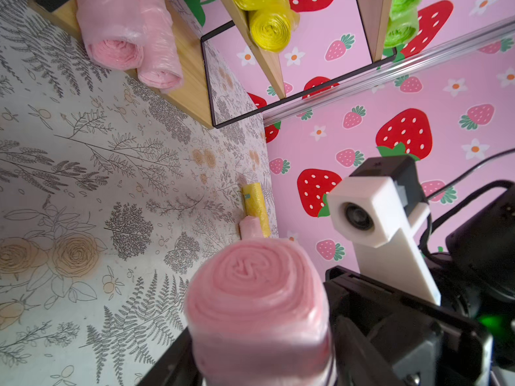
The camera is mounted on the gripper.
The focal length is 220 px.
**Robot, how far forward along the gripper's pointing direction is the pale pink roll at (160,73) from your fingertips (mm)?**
273 mm

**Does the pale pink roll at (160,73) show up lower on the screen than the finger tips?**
no

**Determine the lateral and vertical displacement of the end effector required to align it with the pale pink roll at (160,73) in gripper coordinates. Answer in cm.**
15.2 cm left, 9.7 cm up

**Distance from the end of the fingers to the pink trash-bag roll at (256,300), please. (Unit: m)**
0.033 m

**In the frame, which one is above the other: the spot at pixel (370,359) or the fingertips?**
the fingertips

